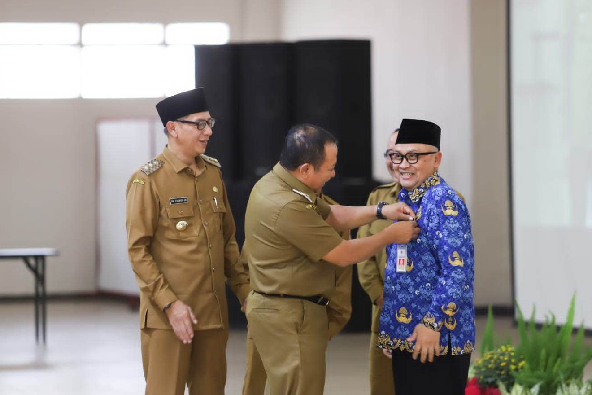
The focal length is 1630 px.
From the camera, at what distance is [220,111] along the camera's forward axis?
15.0 meters

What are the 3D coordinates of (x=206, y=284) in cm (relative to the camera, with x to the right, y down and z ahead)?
(-38, 36, 683)

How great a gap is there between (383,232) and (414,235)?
113 mm

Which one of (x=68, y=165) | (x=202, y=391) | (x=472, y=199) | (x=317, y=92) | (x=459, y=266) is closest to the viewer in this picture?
(x=459, y=266)

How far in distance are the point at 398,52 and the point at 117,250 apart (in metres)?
4.48

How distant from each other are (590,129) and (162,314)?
6.95 m

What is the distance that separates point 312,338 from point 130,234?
2.96 ft

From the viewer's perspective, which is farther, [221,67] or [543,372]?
[221,67]

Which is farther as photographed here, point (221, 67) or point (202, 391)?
point (221, 67)

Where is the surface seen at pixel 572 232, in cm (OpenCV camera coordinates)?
(222, 28, 1309)

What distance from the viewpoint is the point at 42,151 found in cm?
2062

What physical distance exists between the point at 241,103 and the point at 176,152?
8.17 meters

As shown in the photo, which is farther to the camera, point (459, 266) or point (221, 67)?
point (221, 67)

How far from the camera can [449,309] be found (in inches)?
221

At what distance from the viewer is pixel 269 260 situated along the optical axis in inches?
243

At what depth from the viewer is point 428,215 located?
5.84 metres

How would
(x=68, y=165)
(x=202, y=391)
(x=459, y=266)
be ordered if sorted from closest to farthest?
(x=459, y=266), (x=202, y=391), (x=68, y=165)

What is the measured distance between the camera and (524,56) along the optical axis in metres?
14.0

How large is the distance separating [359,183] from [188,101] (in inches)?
304

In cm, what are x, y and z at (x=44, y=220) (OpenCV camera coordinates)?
(-319, 29, 2073)

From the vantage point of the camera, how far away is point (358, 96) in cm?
1451

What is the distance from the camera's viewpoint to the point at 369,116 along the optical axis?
48.0 ft

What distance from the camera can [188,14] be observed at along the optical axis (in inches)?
832
